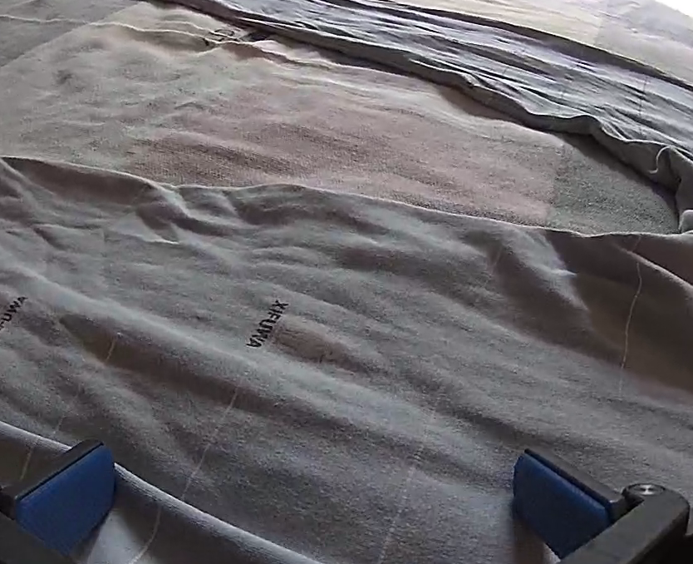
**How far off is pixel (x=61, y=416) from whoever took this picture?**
About 0.153m

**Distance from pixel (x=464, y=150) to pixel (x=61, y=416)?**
About 0.216m

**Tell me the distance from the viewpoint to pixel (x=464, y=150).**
About 0.291m

